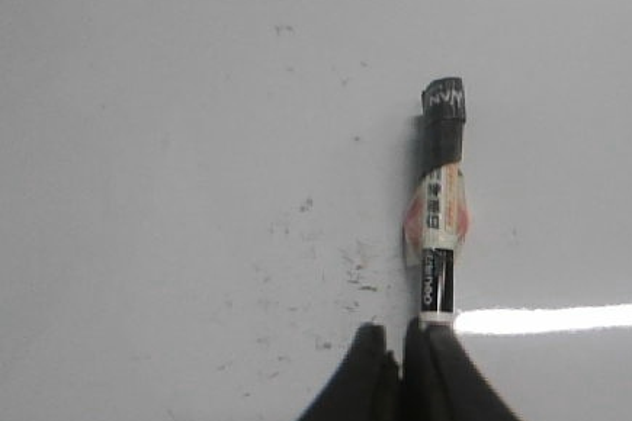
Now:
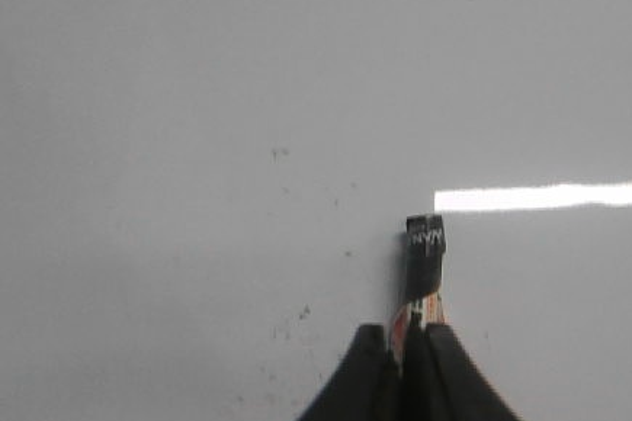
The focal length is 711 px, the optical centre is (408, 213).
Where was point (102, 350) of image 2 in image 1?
[71, 247]
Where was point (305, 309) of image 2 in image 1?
[307, 201]
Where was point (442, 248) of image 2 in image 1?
[462, 117]
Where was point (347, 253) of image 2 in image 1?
[356, 138]
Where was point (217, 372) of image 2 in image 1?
[202, 272]
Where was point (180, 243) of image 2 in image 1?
[168, 127]
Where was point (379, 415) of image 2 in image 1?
on the gripper
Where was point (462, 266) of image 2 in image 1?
[488, 151]
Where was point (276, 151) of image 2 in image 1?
[278, 30]
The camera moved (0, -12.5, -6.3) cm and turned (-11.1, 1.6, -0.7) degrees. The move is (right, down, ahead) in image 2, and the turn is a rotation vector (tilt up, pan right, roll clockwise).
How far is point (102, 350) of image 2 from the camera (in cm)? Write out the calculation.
In image 1: (71, 247)
Lens distortion: small
With the camera's turn undone = (71, 247) rotated by (11.1, -1.6, 0.7) degrees = (43, 104)
Shift in y = 104 - 350 = -246 px
Pixels from centre = 104 - 213 = -109 px
Depth = (focal length * move down - pixels from centre * move ahead) / shift = (711 * (-12.5) - (-109) * (-6.3)) / (-246) = (-8887.5 - 686.7) / (-246) = -9574.2 / (-246) = 38.9 cm
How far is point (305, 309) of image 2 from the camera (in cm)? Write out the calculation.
In image 1: (307, 201)
Lens distortion: small
With the camera's turn undone = (307, 201) rotated by (11.1, -1.6, 0.7) degrees = (285, 59)
Shift in y = 59 - 309 = -250 px
Pixels from centre = 59 - 213 = -154 px
Depth = (focal length * move down - pixels from centre * move ahead) / shift = (711 * (-12.5) - (-154) * (-6.3)) / (-250) = (-8887.5 - 970.2) / (-250) = -9857.7 / (-250) = 39.4 cm
